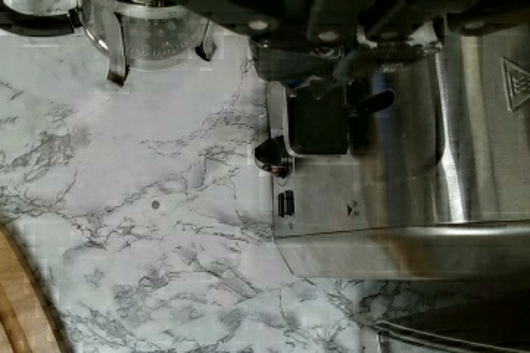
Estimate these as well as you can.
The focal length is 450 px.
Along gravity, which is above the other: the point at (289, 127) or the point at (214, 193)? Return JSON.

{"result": "point at (289, 127)"}

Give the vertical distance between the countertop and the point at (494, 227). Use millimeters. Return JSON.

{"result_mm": 185}

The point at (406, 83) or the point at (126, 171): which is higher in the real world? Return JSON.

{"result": "point at (406, 83)"}

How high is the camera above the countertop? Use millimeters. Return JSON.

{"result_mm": 336}

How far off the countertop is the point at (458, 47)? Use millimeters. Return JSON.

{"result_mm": 190}

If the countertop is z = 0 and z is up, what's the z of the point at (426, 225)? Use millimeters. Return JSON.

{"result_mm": 176}

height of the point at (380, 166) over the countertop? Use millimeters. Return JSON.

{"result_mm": 163}

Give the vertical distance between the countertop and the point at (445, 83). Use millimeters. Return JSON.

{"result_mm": 187}

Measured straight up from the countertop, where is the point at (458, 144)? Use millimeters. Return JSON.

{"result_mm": 186}

